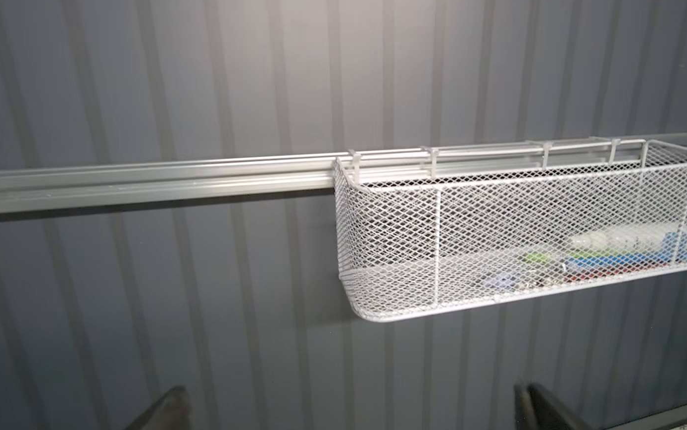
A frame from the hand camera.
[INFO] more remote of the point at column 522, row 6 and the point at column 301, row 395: point at column 301, row 395
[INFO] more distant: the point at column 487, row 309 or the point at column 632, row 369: point at column 632, row 369
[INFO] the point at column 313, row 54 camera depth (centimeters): 33.3
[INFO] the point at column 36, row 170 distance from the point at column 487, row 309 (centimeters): 52.9
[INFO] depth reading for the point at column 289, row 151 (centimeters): 35.3
